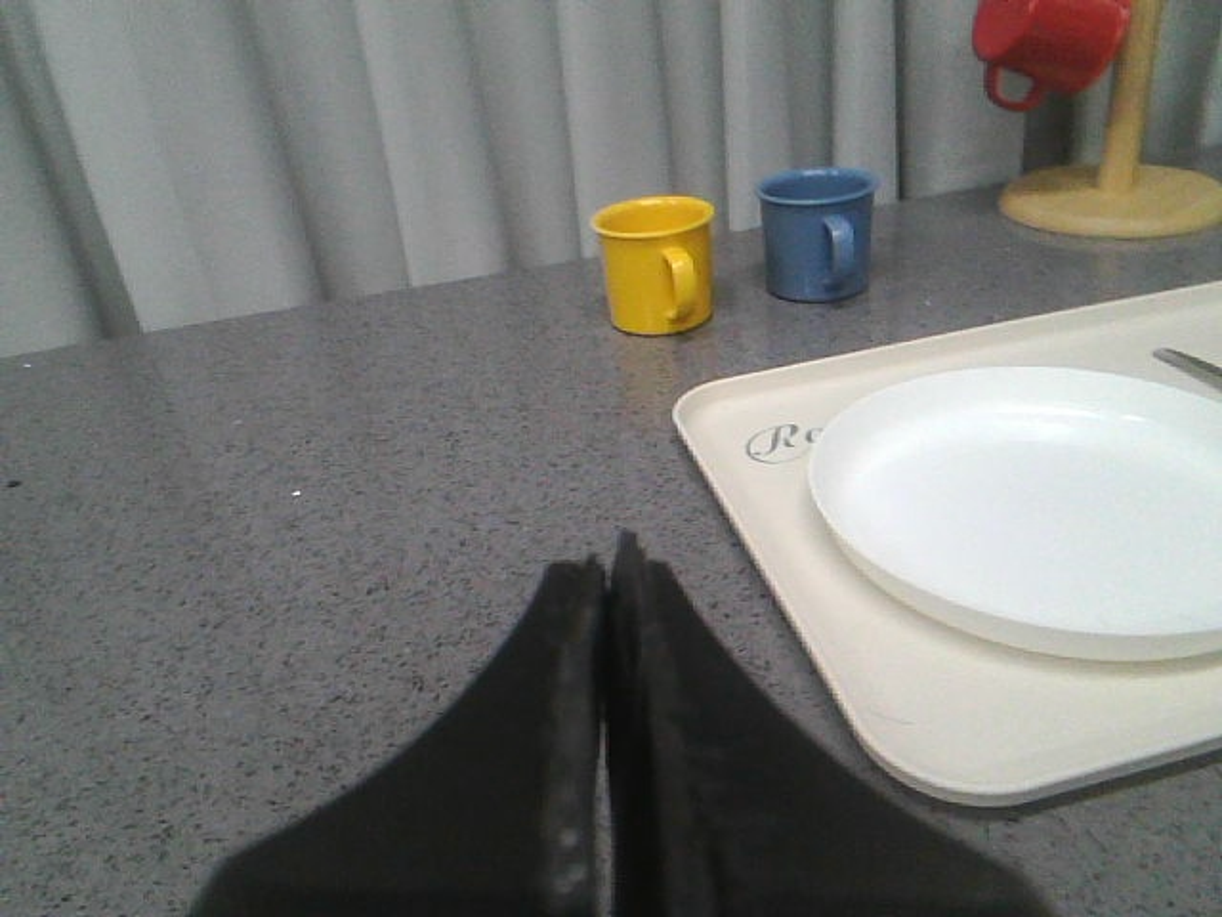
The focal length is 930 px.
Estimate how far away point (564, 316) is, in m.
0.648
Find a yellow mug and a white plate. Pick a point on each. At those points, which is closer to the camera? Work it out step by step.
Yellow mug: pixel (655, 237), depth: about 55.8 cm
White plate: pixel (1028, 505), depth: about 38.6 cm
Comparison: 38.6 < 55.8
Closer: white plate
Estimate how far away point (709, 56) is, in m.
0.720
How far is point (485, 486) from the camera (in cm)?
45.3
